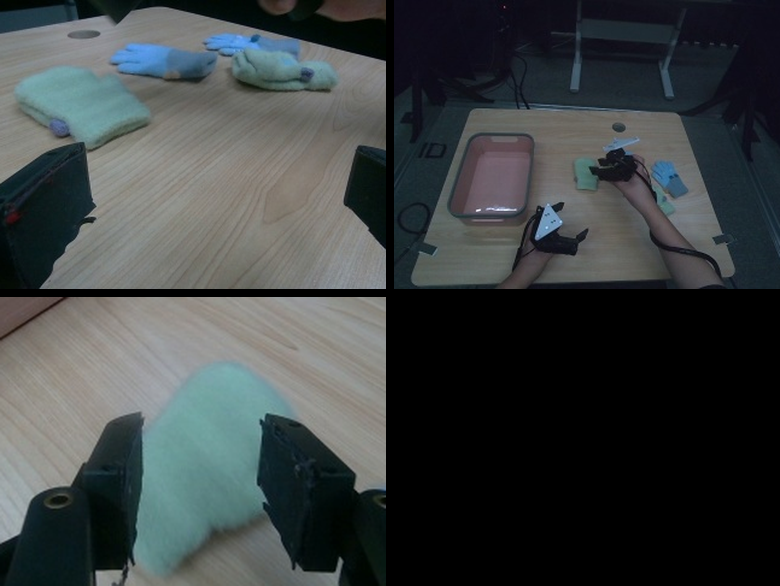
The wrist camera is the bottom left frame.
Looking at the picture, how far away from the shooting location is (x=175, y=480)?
6.87 inches

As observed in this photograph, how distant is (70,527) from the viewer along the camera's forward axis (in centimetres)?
6.3

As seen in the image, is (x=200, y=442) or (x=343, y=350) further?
(x=343, y=350)

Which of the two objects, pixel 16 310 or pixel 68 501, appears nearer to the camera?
pixel 68 501

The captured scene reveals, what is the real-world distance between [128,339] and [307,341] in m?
0.122

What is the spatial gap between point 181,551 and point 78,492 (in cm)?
9.9

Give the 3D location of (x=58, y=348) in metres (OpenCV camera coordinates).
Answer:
(-0.094, -0.066, 0.237)

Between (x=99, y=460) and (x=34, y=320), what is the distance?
0.717 ft

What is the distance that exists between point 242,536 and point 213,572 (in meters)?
0.023

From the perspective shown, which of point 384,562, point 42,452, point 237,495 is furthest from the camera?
point 42,452

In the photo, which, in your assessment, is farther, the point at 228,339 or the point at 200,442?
the point at 228,339

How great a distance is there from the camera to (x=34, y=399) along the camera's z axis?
0.713 ft

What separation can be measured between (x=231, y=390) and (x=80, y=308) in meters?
0.142

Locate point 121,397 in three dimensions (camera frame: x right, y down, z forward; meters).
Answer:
(-0.045, -0.027, 0.218)

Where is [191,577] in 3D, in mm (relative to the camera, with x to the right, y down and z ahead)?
(-1, 65, 172)

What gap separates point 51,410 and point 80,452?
3.7cm

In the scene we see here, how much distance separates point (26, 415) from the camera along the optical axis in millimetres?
212

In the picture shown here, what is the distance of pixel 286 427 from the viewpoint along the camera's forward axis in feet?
0.312

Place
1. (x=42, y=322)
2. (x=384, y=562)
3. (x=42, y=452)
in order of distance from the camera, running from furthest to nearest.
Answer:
(x=42, y=322), (x=42, y=452), (x=384, y=562)

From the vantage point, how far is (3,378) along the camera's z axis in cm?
22.5

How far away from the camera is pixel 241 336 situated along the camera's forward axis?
241 millimetres

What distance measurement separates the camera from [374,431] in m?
0.208

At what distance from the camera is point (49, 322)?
0.813ft
